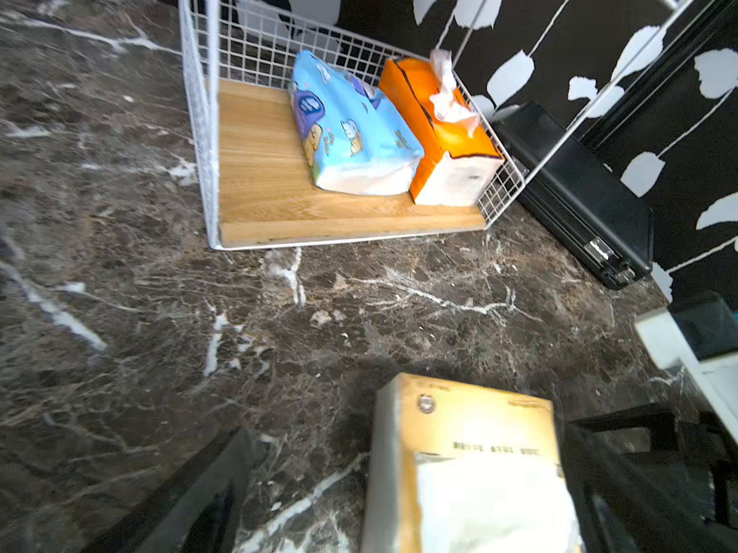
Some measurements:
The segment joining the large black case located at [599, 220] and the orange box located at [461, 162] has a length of 9.7 inches.
